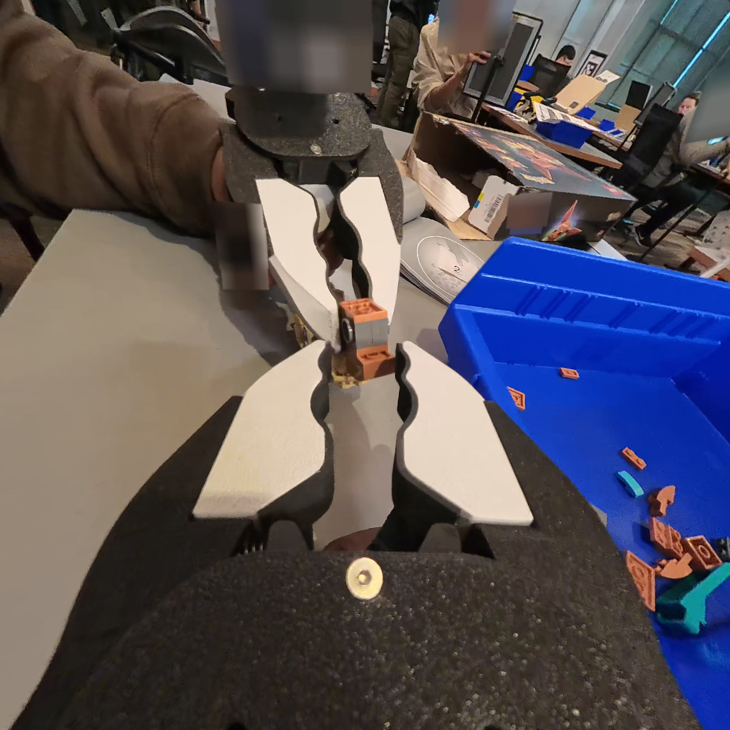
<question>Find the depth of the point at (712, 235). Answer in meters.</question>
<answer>3.00 m</answer>
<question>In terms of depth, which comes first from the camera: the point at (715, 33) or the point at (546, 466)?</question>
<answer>The point at (546, 466)</answer>
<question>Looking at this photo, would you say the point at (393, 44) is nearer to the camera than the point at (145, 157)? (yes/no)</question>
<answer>No</answer>
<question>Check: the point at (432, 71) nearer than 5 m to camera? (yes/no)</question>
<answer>Yes</answer>
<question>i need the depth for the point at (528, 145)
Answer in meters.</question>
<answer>0.55 m</answer>
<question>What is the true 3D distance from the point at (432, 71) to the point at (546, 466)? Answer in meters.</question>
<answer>2.74 m</answer>
